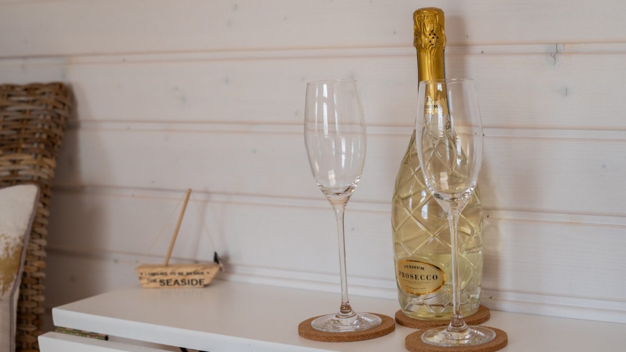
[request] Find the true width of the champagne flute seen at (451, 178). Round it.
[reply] 2 inches
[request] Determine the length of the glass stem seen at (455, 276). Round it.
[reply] 4 inches
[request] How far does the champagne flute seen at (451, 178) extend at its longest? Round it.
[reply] 9 inches
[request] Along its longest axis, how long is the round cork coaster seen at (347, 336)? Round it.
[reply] 4 inches
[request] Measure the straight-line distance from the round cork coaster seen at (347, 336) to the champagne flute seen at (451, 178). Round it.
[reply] 7 inches
